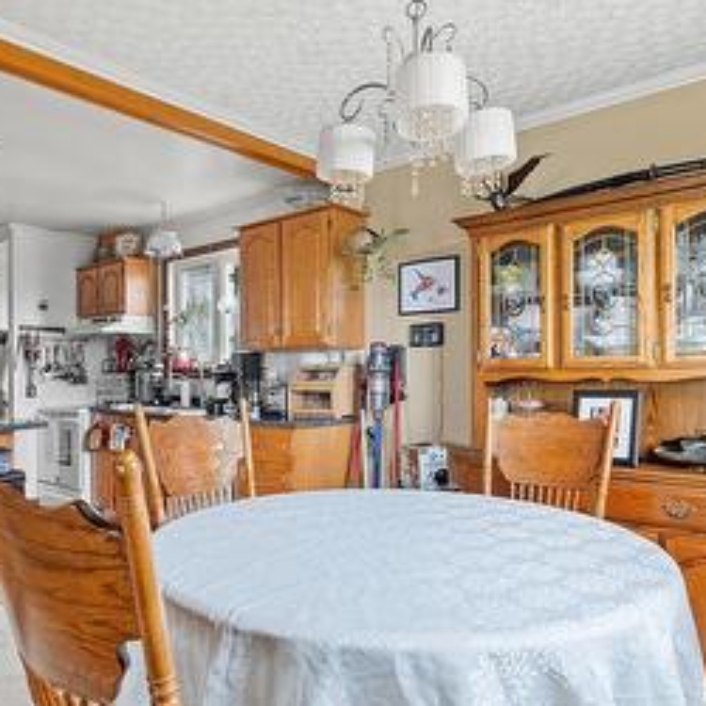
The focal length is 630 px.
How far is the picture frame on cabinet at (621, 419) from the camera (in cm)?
274.0
